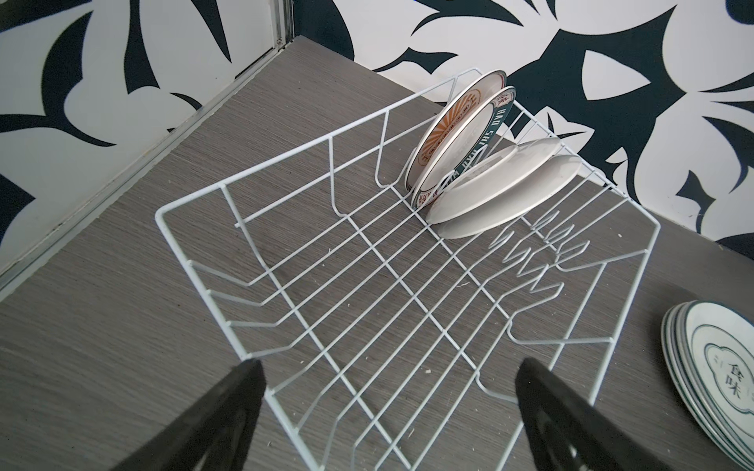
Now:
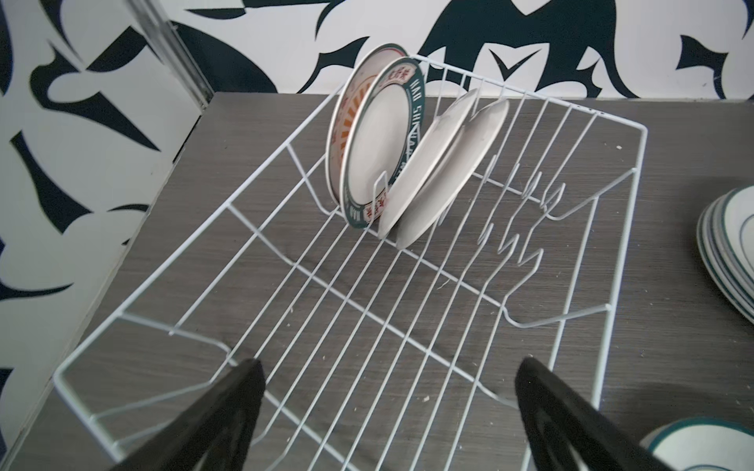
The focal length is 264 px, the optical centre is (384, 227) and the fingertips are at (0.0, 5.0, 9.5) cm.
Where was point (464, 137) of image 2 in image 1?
[533, 175]
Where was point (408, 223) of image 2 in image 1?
[457, 223]
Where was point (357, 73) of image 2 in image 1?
[476, 82]
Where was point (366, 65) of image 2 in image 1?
[482, 80]
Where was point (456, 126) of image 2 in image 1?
[537, 164]
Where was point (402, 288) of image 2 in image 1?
[432, 274]
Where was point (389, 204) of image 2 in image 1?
[448, 200]
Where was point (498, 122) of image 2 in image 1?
[569, 175]
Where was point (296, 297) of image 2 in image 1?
[339, 246]
